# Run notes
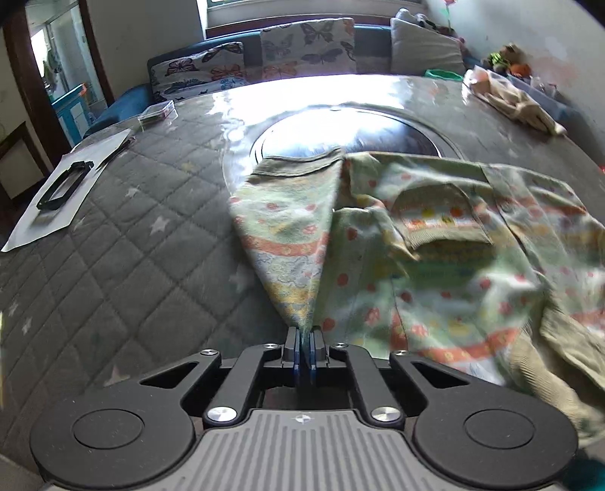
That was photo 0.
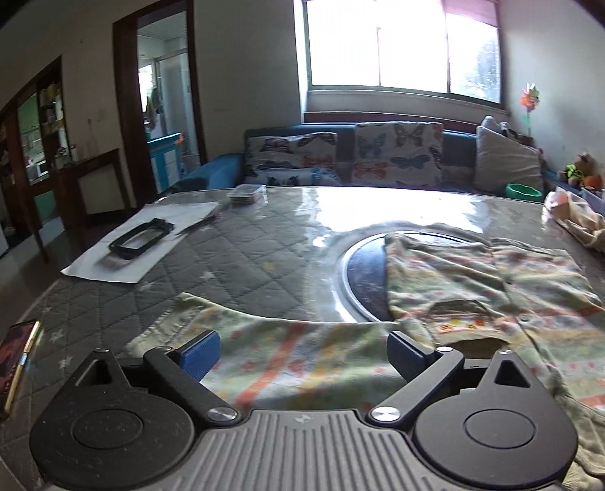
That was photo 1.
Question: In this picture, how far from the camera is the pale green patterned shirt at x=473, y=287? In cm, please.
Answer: The pale green patterned shirt at x=473, y=287 has a depth from the camera of 28.4 cm.

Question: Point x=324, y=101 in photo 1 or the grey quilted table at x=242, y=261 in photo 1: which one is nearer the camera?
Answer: Of point x=324, y=101 in photo 1 and the grey quilted table at x=242, y=261 in photo 1, nearest the camera position is the grey quilted table at x=242, y=261 in photo 1.

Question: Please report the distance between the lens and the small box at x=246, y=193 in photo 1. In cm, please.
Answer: Along the camera's viewing axis, the small box at x=246, y=193 in photo 1 is 54.4 cm out.

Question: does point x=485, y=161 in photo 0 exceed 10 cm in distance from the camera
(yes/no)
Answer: yes

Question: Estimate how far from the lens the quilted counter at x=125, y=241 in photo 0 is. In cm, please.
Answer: The quilted counter at x=125, y=241 in photo 0 has a depth from the camera of 23.6 cm.

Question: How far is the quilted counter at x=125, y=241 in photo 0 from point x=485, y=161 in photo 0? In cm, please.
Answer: The distance separating the quilted counter at x=125, y=241 in photo 0 and point x=485, y=161 in photo 0 is roughly 42.9 cm.

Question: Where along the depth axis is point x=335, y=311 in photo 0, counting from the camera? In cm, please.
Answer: From where the picture was taken, point x=335, y=311 in photo 0 is about 16.9 cm away.

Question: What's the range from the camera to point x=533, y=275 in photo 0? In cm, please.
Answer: Point x=533, y=275 in photo 0 appears at a camera distance of 15.5 cm.

